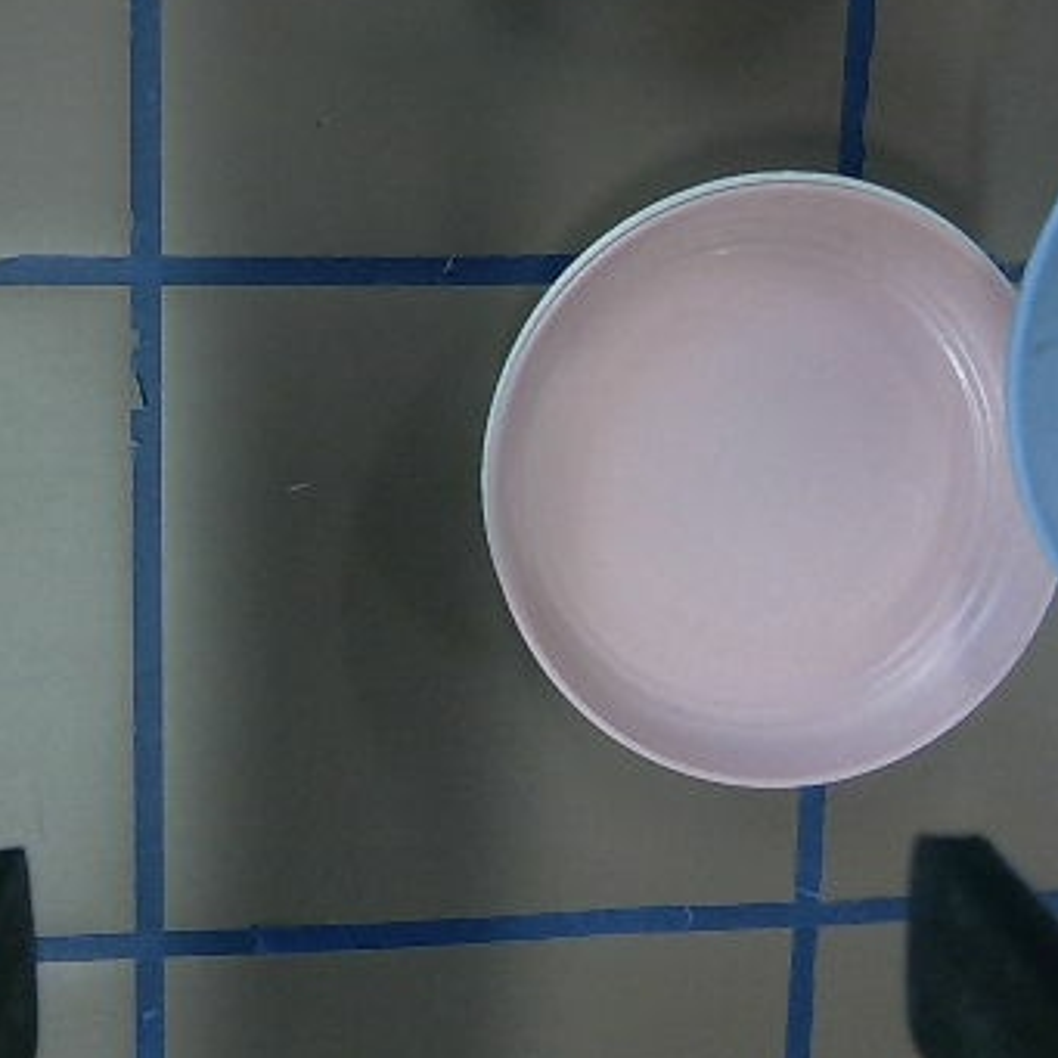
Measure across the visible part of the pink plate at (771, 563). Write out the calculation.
Actual size ≈ 21.2 cm
Edge pixels: (717, 183), (802, 782)
Apparent size = √((802 − 717)² + (782 − 183)²) = 605 px
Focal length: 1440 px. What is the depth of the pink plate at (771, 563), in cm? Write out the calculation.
Distance from the camera = focal length × actual size / apparent size = 1440 × 21.2 / 605 = 50.5 cm
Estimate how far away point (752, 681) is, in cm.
51.3
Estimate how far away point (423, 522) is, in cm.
50.4
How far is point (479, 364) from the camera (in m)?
0.498
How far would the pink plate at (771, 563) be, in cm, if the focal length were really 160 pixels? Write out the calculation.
Distance from the camera = focal length × actual size / apparent size = 160 × 21.2 / 605 = 5.6 cm
